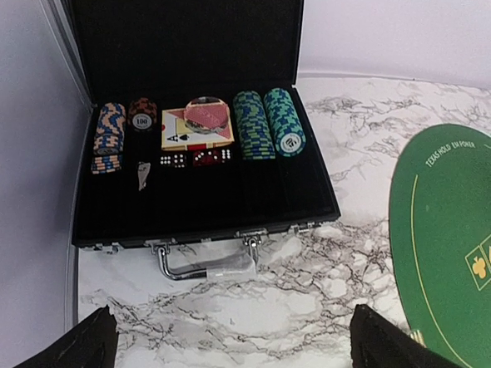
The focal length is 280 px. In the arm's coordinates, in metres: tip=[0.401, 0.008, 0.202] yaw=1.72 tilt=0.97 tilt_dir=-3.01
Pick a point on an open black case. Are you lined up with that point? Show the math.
Open black case: pixel (191, 26)
Where the gripper would land if it went straight down: (228, 329)
Gap right in the picture: about -0.045 m
Gap up in the picture: about 0.323 m
Picture right, in the arm's axes = (cos(yaw), sin(yaw)) = (cos(1.72), sin(1.72)) = (-0.149, 0.989)
Picture up, in the arm's axes = (-sin(yaw), cos(yaw)) = (-0.989, -0.149)
Move = gap right * picture right + gap up * picture up = -0.045 * (-0.149, 0.989) + 0.323 * (-0.989, -0.149) = (-0.313, -0.093) m
Target = tip + move = (0.401, 0.008) + (-0.313, -0.093) = (0.088, -0.085) m
Distance to move = sqrt((-0.313)^2 + (-0.093)^2) = 0.327 m
Lined up (within 0.02 m)? 0.327 >= 0.02, so no
